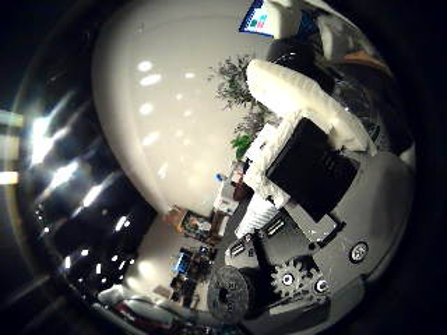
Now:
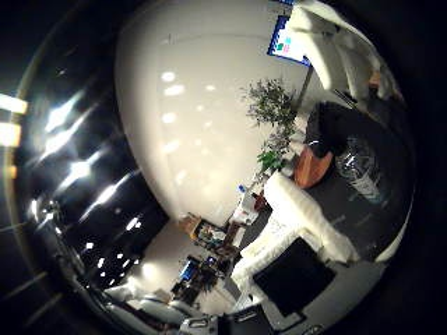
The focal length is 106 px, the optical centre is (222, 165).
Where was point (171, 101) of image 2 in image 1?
[147, 91]
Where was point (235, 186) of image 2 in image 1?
[213, 175]
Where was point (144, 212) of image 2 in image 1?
[132, 211]
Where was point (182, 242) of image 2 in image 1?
[171, 236]
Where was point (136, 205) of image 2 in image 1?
[122, 205]
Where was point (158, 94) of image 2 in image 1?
[134, 85]
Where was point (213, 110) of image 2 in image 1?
[186, 97]
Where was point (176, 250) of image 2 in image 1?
[167, 246]
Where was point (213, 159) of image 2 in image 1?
[190, 149]
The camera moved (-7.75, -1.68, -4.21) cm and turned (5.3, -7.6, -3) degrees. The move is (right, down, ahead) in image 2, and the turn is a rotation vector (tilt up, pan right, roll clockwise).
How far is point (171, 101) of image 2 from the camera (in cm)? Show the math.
In image 1: (147, 91)
Lens distortion: too large to triangulate
Depth ≈ 96.5 cm
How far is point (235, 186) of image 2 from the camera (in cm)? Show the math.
In image 1: (213, 175)
Lens distortion: small
Corrected for the turn = (213, 175) rotated by (-5.3, 7.6, 3) degrees = (226, 185)
Shift in x = 226 - 235 = -9 px, too small to triangulate
Depth ≈ 127.0 cm
